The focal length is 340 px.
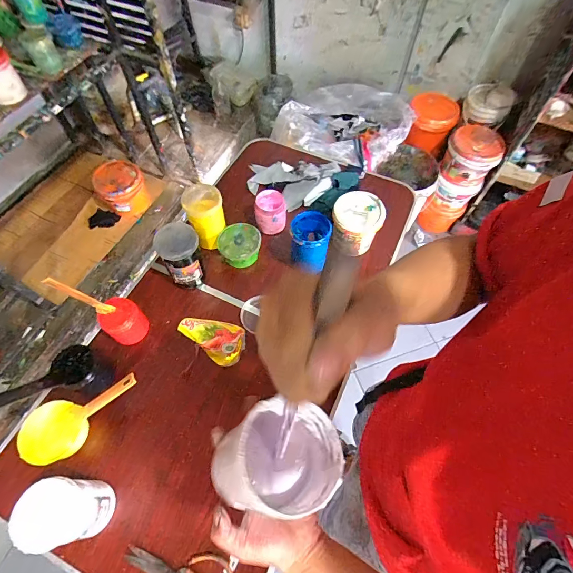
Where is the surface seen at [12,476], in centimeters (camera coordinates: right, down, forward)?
(-53.4, 37.0, 66.0)

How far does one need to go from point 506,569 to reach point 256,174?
101.7cm

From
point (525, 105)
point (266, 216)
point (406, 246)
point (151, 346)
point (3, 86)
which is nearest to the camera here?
point (151, 346)

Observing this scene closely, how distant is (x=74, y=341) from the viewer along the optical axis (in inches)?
57.56

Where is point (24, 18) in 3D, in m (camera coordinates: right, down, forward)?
(-0.945, -0.966, 1.221)

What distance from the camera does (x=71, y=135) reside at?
70.10 inches

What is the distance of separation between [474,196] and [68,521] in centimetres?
179.6

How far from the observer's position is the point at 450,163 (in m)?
1.45

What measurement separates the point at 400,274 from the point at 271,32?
195.9 centimetres

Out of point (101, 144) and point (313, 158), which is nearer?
point (313, 158)

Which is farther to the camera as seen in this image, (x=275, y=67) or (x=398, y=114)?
(x=275, y=67)

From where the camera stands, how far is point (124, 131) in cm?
181.4

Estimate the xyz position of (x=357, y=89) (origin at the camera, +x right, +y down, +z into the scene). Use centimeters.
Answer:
(32.0, -88.1, 151.6)

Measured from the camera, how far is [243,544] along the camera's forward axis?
1.176 feet

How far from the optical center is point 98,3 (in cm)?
115.3

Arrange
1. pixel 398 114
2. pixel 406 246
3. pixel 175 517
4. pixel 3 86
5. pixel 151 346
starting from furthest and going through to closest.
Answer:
pixel 406 246 → pixel 398 114 → pixel 3 86 → pixel 151 346 → pixel 175 517

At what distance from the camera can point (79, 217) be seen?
1.61 metres

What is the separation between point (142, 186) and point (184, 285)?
3.118 feet

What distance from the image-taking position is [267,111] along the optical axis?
1.99 meters

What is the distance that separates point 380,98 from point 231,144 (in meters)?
0.89

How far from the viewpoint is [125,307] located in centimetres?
76.1

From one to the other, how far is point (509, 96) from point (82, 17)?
1657 mm

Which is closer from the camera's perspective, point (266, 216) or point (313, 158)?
point (266, 216)
